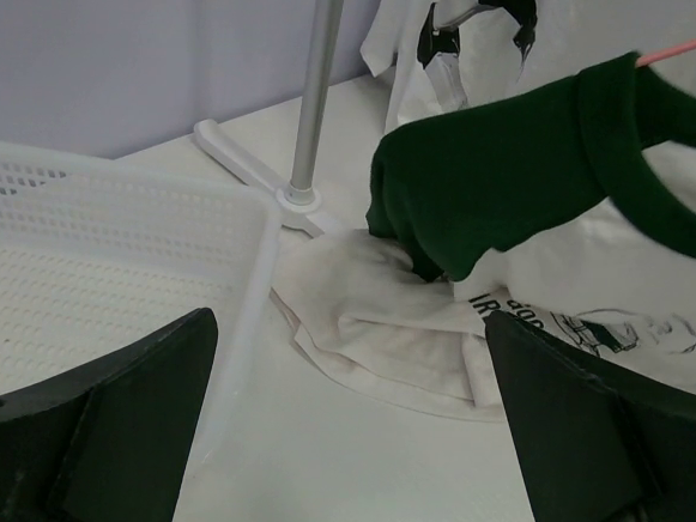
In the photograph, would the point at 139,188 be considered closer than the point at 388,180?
No

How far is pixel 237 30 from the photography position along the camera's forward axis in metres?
0.594

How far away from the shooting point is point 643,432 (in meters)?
0.069

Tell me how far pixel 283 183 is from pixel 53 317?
0.279 m

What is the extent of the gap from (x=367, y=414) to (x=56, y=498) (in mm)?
372

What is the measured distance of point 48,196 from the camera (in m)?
0.452

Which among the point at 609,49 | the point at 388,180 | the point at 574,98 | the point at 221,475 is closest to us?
the point at 574,98

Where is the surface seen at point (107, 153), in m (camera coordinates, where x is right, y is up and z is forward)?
(-0.299, 0.133, 0.585)

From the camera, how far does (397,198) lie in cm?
31.6

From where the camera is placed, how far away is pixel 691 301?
289 millimetres

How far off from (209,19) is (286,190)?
0.752ft

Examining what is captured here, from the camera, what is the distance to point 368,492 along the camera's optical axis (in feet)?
1.249

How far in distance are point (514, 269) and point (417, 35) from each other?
1.416 feet

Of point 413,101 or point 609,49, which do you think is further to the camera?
point 413,101

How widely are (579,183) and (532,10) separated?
1.298 feet

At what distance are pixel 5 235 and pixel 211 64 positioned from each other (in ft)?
1.016

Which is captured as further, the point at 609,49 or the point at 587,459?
the point at 609,49

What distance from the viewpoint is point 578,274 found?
0.297m

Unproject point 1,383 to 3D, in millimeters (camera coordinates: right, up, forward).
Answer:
(-288, -102, 391)

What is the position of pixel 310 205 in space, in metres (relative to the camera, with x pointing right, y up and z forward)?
(-0.043, 0.065, 0.546)

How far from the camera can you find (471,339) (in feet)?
1.505

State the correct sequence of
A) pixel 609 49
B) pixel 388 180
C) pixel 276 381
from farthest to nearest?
pixel 609 49 > pixel 276 381 > pixel 388 180

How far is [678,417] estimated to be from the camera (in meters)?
0.064
